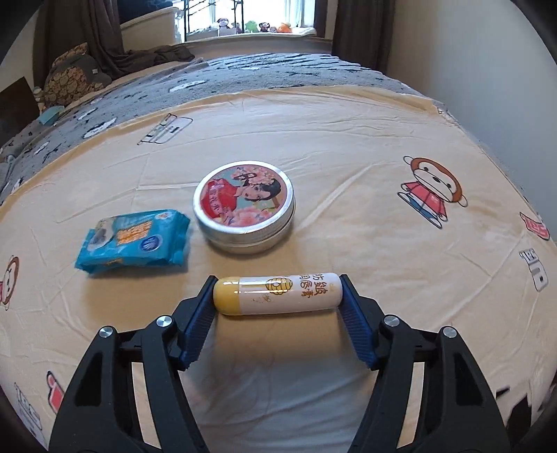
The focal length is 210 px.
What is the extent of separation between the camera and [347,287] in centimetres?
10.3

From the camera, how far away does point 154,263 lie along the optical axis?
0.116m

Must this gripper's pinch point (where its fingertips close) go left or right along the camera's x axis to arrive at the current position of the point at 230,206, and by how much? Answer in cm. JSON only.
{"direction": "left", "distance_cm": 3.0}

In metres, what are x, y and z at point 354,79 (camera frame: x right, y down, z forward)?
(0.193, -0.370, 0.432)

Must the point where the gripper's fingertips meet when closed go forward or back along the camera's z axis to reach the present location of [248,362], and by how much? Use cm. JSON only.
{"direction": "back", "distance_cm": 3.4}

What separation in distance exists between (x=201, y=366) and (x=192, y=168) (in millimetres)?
175

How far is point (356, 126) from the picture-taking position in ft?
0.872

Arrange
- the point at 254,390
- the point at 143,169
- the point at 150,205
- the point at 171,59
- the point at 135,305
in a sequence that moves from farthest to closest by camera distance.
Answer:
the point at 171,59, the point at 143,169, the point at 150,205, the point at 135,305, the point at 254,390

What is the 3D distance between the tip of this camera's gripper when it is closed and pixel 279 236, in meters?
0.028

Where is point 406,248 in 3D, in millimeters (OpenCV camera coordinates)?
(97, 18, 143)

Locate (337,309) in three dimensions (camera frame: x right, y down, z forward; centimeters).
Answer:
(3.4, 5.0, 11.7)

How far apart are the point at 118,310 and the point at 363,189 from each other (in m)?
0.220

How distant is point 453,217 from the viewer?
16.4 centimetres

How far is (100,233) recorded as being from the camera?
0.393 feet

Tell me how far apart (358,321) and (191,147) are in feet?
0.767

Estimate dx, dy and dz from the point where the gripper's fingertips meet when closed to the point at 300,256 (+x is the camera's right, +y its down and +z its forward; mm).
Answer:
(14, -14, 9)

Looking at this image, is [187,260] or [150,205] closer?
[187,260]

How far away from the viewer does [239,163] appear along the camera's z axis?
157mm

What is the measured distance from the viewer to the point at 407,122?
29.6 cm

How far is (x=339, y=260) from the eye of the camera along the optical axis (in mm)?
138

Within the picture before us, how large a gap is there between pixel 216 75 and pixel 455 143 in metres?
0.566

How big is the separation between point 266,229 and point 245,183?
0.129 ft

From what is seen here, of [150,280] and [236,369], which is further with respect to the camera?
[150,280]

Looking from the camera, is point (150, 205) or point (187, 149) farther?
point (187, 149)

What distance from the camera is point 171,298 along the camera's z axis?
0.118 metres

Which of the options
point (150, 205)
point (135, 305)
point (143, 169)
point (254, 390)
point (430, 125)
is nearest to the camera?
point (254, 390)

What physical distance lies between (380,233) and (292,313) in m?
0.090
